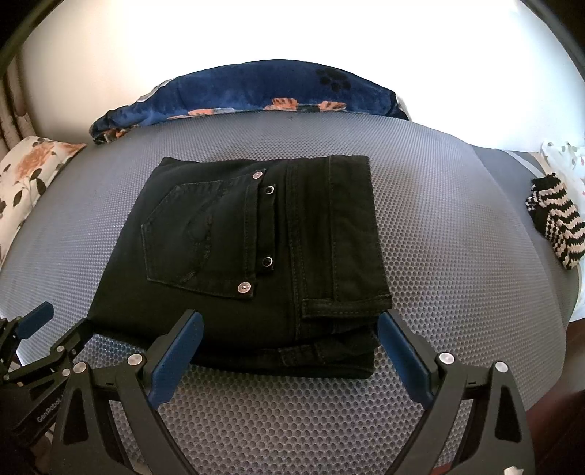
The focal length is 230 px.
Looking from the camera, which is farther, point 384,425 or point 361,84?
point 361,84

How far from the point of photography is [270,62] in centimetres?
34.8

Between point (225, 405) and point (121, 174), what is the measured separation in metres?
0.43

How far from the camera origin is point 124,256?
18.2 centimetres

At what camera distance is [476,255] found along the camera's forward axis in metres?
0.23

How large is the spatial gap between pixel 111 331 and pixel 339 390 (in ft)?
0.70

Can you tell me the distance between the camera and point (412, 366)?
7.2 centimetres

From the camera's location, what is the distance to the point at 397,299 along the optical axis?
20.4 cm

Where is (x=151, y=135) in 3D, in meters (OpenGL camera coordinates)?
(-0.327, 0.261, -0.399)

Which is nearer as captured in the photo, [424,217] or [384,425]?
[384,425]

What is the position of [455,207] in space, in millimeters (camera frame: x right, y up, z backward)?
(255, 63, -281)

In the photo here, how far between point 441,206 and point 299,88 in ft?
1.13

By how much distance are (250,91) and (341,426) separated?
536 millimetres

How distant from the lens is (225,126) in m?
0.38

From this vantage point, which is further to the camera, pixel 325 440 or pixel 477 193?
pixel 477 193

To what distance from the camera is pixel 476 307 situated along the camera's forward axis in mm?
193

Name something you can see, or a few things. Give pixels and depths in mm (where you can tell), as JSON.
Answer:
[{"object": "blue floral blanket", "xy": [256, 91], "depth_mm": 375}, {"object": "black pants", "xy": [252, 256]}, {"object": "grey honeycomb mat", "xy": [457, 256], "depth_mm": 233}]

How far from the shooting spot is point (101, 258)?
0.760 ft
